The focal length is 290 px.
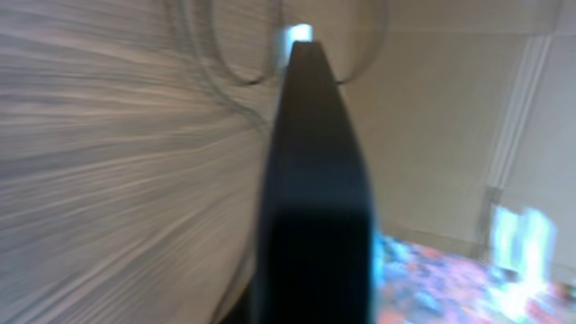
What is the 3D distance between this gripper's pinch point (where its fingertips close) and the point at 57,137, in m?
0.178

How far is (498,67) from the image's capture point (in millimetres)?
714

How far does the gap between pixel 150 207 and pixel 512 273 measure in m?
0.956

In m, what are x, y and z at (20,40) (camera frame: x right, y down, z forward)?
(-0.147, -0.067, 0.159)

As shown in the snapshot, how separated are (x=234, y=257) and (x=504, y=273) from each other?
80.1cm

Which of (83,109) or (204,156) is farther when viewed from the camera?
(204,156)

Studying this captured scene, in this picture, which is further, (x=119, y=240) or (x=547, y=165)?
(x=547, y=165)

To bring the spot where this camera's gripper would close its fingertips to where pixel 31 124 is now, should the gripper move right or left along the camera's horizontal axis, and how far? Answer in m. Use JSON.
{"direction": "left", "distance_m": 0.151}

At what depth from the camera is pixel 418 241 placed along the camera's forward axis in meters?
0.884

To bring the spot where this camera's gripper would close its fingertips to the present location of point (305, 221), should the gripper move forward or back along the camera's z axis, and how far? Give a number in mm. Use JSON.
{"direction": "back", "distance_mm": 51}

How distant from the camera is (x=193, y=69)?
0.929 feet

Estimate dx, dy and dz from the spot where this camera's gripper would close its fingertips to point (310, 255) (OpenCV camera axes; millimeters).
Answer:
(4, -20, -51)

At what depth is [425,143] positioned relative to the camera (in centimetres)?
81.6

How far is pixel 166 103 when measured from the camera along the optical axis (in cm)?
25.9

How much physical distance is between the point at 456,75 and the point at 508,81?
11.7 centimetres

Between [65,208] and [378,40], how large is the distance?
82.3cm

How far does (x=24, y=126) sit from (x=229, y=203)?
0.809 feet

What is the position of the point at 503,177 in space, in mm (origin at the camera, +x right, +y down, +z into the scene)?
(563, 40, 760)

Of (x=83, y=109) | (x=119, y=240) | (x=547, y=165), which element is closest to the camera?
(x=83, y=109)

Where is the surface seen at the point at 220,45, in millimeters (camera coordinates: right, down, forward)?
(-73, -126, 313)

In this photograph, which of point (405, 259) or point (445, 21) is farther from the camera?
point (405, 259)

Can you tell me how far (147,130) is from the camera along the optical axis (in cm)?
24.6

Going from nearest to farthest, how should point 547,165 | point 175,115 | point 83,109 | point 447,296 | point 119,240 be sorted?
point 83,109 → point 119,240 → point 175,115 → point 547,165 → point 447,296

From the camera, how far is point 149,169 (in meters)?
0.257

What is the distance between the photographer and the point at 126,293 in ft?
0.842

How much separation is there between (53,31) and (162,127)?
0.104 meters

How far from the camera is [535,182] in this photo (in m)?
0.735
